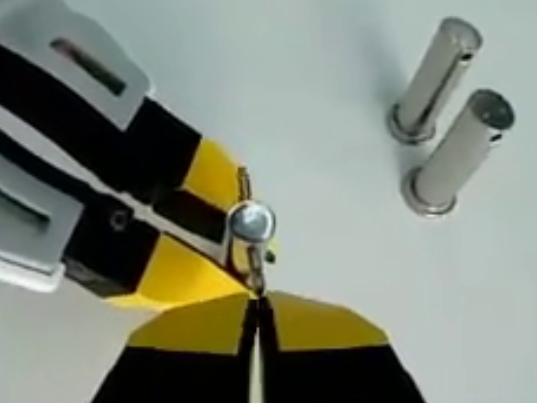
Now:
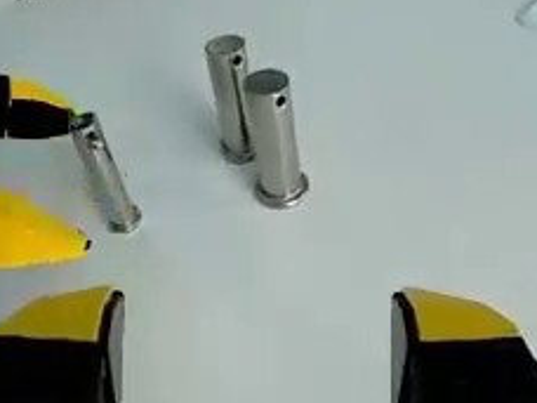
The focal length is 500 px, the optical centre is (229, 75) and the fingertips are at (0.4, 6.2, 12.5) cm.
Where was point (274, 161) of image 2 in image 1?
[445, 177]
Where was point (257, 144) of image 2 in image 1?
[438, 147]
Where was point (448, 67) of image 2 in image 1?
out of view
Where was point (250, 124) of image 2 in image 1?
[442, 123]
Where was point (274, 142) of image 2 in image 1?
[458, 164]
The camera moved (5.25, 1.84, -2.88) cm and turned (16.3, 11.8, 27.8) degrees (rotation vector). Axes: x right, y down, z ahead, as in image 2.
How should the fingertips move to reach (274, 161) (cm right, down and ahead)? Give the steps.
Same point in image 1: (445, 177)
Lens distortion: too large to triangulate
Depth ≈ 21.6 cm
Right of the camera = (x - centre x) * depth / focal length = (274 - 229) * 21.6 / 500 = 1.9 cm
Down from the camera = (y - centre y) * depth / focal length = (161 - 75) * 21.6 / 500 = 3.7 cm
Offset = (right, down, depth) - fingertips = (1.9, 3.7, 21.6) - (0.4, 6.2, 12.5) = (1.5, -2.5, 9.1) cm
Would closing now pinch that exact spot? no
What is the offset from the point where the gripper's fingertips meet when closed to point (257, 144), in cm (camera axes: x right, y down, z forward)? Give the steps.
Same point in image 1: (438, 147)
Lens distortion: too large to triangulate
Depth ≈ 21.5 cm
Right of the camera = (x - centre x) * depth / focal length = (257 - 229) * 21.5 / 500 = 1.2 cm
Down from the camera = (y - centre y) * depth / focal length = (144 - 75) * 21.5 / 500 = 3.0 cm
Offset = (right, down, depth) - fingertips = (1.2, 3.0, 21.5) - (0.4, 6.2, 12.5) = (0.8, -3.2, 9.0) cm
Would closing now pinch that exact spot? no
